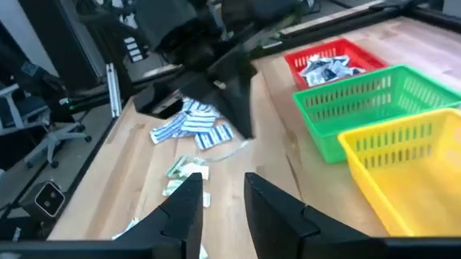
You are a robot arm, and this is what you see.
**Question:** What's the approach-axis offset to the yellow bin near (x=403, y=151) from the fingertips? Round it.
**Answer:** About 16 cm.

**Question:** What's the approach-axis offset to the small green bin near (x=391, y=93) from the fingertips? Round it.
**Answer:** About 27 cm.

**Question:** Determine if the small green bin near (x=391, y=93) is positioned left of the end effector. Reply YES or NO.
**Answer:** NO

**Question:** Tell me whether the yellow bin near (x=403, y=151) sits left of the fingers. Reply YES or NO.
**Answer:** NO

